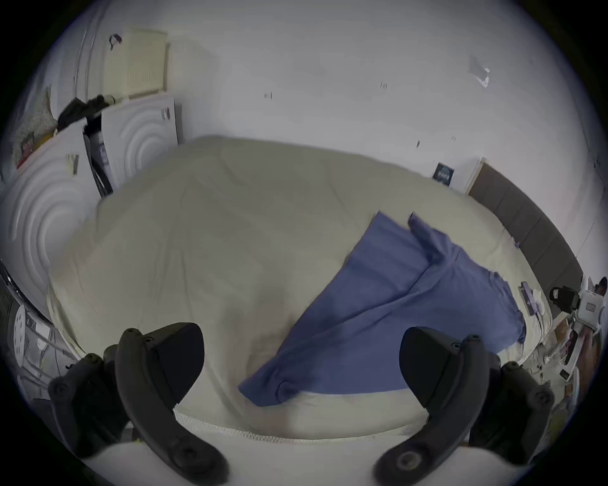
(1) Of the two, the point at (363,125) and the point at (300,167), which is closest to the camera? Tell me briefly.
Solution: Should be the point at (300,167).
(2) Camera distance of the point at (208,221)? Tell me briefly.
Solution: About 34.6 cm.
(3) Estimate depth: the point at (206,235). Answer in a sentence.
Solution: I'd estimate 31.9 cm.
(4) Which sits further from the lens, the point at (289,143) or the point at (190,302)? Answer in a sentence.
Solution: The point at (289,143) lies farther out.
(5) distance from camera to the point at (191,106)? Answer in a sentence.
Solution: It's 78.9 cm away.
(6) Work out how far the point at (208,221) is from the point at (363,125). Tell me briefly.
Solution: Estimated: 100.5 cm.
